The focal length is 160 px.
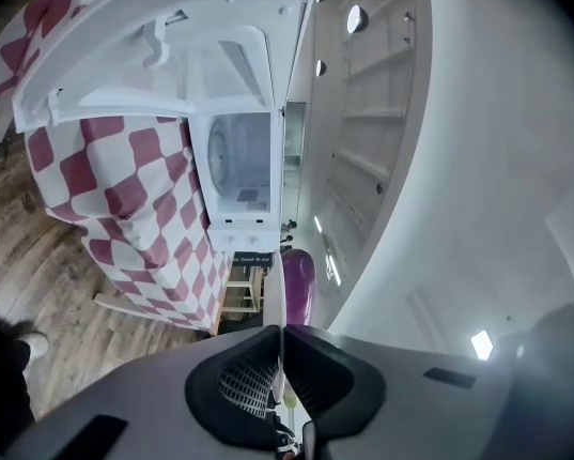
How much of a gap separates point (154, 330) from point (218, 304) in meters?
1.051

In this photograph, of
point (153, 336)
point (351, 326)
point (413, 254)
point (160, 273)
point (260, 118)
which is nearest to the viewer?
point (160, 273)

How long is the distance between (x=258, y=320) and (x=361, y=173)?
4.056 meters

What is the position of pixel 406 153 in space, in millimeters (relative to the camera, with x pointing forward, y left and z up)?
(1272, -1113, 729)

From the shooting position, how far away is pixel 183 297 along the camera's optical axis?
1.158 feet

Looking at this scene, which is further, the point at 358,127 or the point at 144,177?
the point at 358,127

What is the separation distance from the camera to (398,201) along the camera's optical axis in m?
1.473

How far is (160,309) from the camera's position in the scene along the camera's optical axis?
39.7 centimetres

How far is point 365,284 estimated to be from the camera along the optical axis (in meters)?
2.267

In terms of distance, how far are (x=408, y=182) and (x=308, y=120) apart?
4498mm

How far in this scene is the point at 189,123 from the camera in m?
0.340

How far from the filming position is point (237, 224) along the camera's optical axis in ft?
1.715

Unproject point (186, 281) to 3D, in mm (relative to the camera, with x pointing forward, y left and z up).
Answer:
(374, 270, -136)

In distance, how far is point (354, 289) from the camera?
7.681 ft

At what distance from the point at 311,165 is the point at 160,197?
18.870 feet

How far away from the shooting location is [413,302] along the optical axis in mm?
2427

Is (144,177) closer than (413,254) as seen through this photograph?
Yes

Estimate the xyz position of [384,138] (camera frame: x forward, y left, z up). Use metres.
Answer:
(3.044, -2.107, 2.009)

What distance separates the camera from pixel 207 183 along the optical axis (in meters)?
0.445

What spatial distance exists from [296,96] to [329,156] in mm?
2237

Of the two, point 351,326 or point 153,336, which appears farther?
point 351,326

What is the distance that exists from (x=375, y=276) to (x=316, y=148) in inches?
180.24

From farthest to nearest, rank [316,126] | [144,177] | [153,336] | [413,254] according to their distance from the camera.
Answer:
[316,126] → [413,254] → [153,336] → [144,177]
